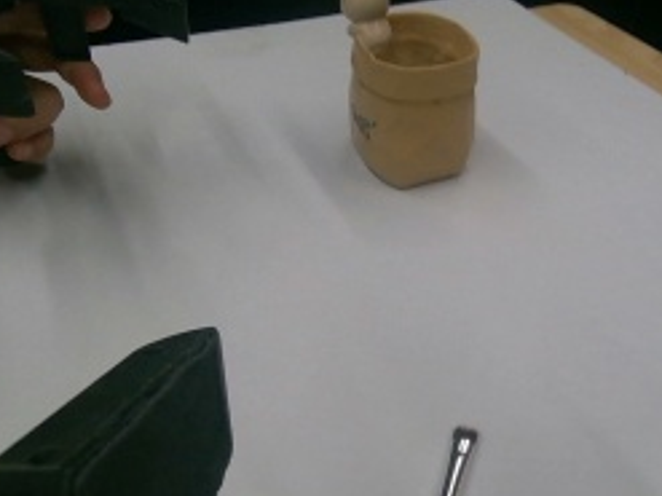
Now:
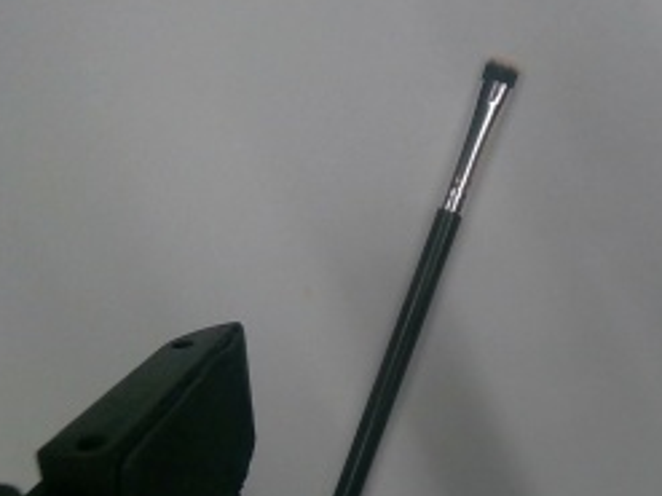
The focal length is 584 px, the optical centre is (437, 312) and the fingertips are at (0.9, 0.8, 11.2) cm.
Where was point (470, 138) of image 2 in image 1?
[448, 478]
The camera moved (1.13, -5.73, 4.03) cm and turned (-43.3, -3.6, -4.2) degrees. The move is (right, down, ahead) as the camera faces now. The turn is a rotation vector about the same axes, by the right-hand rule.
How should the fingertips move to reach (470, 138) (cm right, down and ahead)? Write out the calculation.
Match in image 1: (448, 478)
Lens distortion: small
With the camera's turn undone = (448, 478) rotated by (43.3, 3.6, 4.2) degrees = (494, 11)
Shift in y = 11 - 138 = -127 px
Pixels from centre = 11 - 312 = -301 px
Depth = (focal length * move down - pixels from centre * move ahead) / shift = (584 * (-5.73) - (-301) * 4.03) / (-127) = (-3346.32 - (-1213.03)) / (-127) = -2133.29 / (-127) = 16.8 cm
Right of the camera = (x - centre x) * depth / focal length = (470 - 437) * 16.8 / 584 = 0.9 cm
Down from the camera = (y - centre y) * depth / focal length = (138 - 312) * 16.8 / 584 = -5.0 cm
From the fingertips = (right, down, depth) - fingertips = (0.9, -5.0, 16.8) - (0.9, 0.8, 11.2) = (0.0, -5.8, 5.6) cm
If I closed now, would that point be between the fingertips? no
